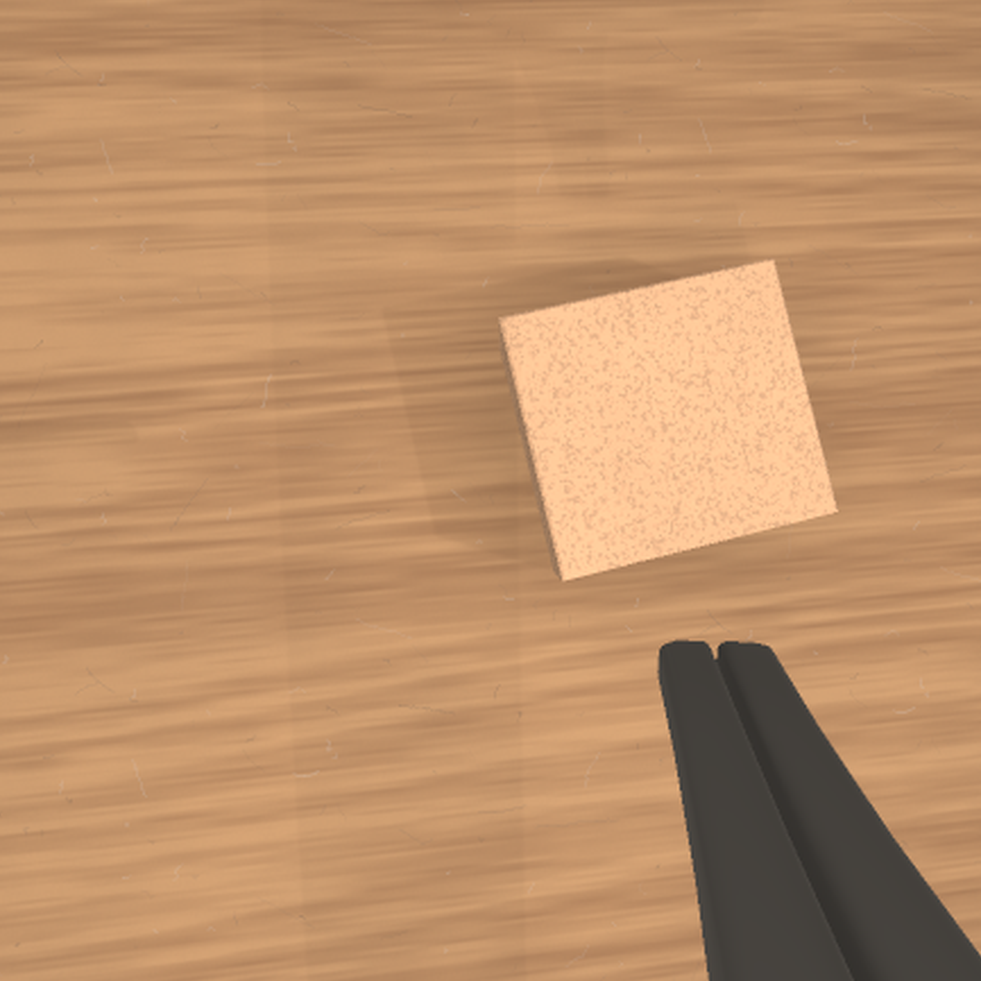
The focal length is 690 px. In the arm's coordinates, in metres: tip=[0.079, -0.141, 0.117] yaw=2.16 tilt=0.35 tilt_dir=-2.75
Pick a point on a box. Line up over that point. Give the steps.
Box: at (664, 418)
Spot straight below the gripper: (590, 576)
Error right in the image: about 0.015 m
Error up in the image: about 0.046 m
Image right, in the arm's axes = (cos(yaw), sin(yaw)) = (cos(2.16), sin(2.16)) = (-0.556, 0.831)
Image up, in the arm's axes = (-sin(yaw), cos(yaw)) = (-0.831, -0.556)
Move = error right * image right + error up * image up = 0.015 * (-0.556, 0.831) + 0.046 * (-0.831, -0.556) = (-0.047, -0.013) m
Target = tip + move = (0.079, -0.141) + (-0.047, -0.013) = (0.032, -0.154) m
Length of the move = sqrt((-0.047)^2 + (-0.013)^2) = 0.049 m
Already lined up (within 0.02 m)? 0.049 >= 0.02, so no
